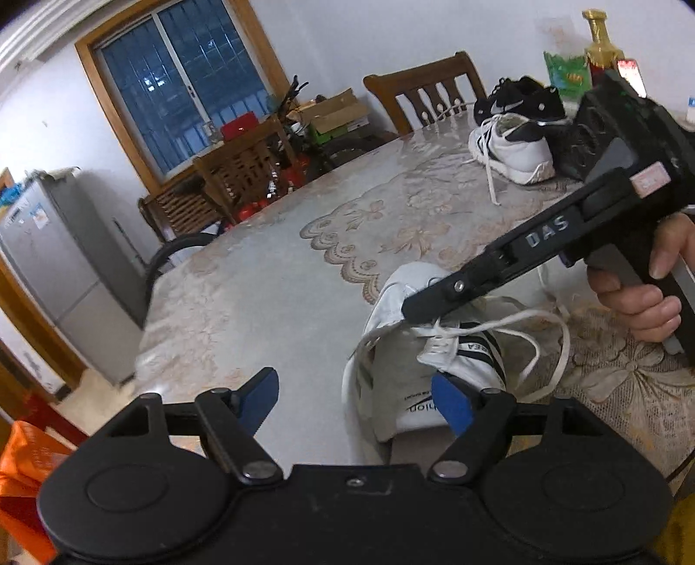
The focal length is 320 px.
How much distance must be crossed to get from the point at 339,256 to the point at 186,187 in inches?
54.60

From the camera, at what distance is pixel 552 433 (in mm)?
67

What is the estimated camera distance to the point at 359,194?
0.554 meters

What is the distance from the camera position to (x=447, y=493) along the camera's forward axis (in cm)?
5.3

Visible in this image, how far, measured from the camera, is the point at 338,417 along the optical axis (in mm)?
226

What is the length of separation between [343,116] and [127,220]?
1722 millimetres

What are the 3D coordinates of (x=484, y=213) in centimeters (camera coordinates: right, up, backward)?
(15.6, 10.3, -36.1)

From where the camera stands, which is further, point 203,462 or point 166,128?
point 166,128

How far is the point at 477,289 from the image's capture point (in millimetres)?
155

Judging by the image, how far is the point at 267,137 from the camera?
121.4 cm

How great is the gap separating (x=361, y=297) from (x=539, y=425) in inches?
9.83

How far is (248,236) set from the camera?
0.614 metres

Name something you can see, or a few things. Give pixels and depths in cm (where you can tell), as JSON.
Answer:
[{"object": "bottle", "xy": [601, 39]}, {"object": "fridge", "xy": [57, 278]}, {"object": "white shoe", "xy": [388, 302]}, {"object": "table", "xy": [269, 278], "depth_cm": 43.6}, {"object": "black shoe", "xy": [516, 101], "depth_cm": 45.5}]

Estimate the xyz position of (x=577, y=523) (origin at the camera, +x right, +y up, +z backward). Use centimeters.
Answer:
(3.9, -4.0, -3.6)

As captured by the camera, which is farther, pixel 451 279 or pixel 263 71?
pixel 263 71

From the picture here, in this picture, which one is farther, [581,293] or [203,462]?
[581,293]

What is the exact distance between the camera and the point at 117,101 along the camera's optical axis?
154.3 cm

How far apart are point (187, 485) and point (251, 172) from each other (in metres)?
1.413
